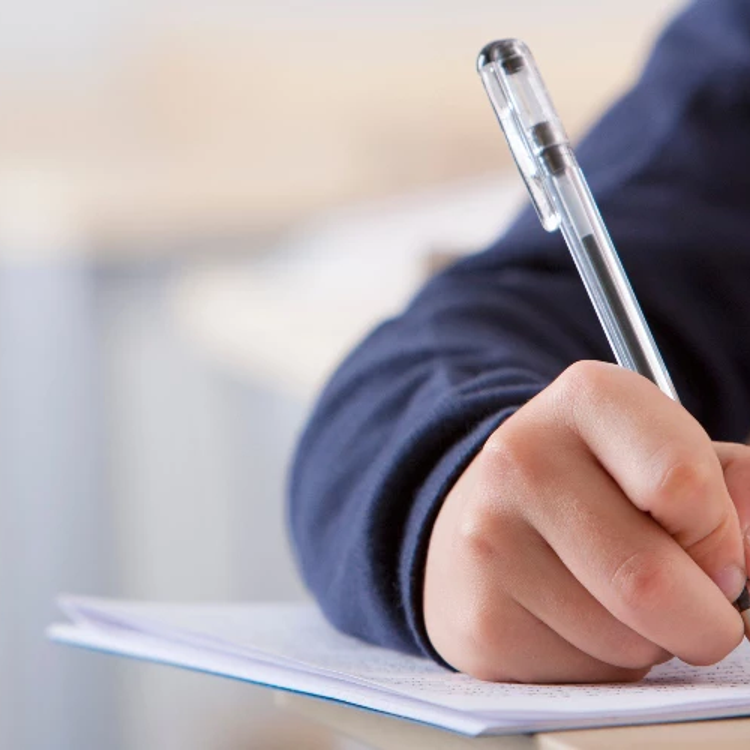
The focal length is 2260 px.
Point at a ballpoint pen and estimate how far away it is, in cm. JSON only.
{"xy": [585, 245], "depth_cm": 46.1}
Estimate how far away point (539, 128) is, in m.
0.46
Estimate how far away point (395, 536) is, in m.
0.48
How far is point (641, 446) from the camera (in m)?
0.41
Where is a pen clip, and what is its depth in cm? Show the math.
Pixel: (522, 119)
Endpoints: (500, 39), (554, 230)
Size in pixels = √((554 − 500)² + (230 − 39)²) = 198 px
Real size ≈ 4.0 cm
Depth = focal length × real size / size in pixels = 2260 × 4.0 / 198 = 45.7 cm
